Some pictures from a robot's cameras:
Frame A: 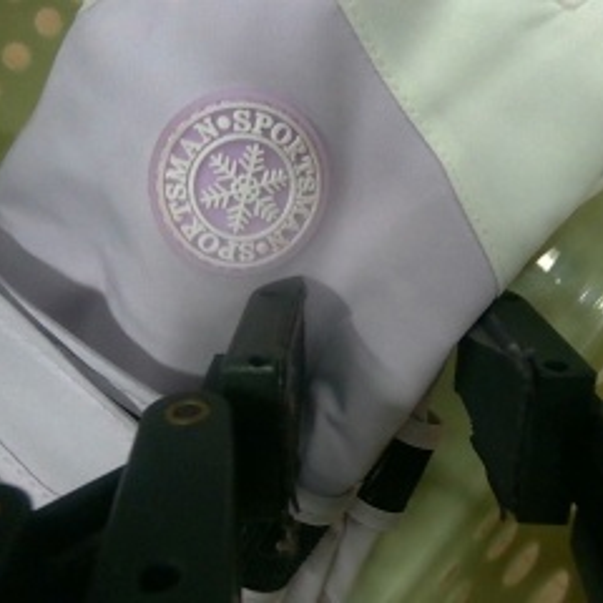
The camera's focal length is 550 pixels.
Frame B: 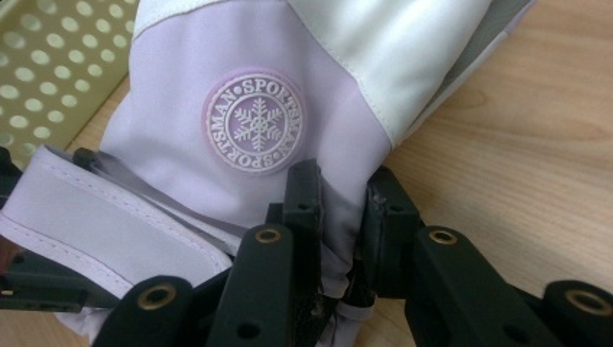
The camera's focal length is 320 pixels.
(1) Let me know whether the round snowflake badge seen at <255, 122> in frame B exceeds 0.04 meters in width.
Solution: no
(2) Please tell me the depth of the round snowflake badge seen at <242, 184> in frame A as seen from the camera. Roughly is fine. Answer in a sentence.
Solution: The picture puts the round snowflake badge seen at <242, 184> in frame A at a depth of 0.09 meters.
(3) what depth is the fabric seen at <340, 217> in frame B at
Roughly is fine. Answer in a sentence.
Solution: Relative to the camera, the fabric seen at <340, 217> in frame B sits at a depth of 0.09 meters.
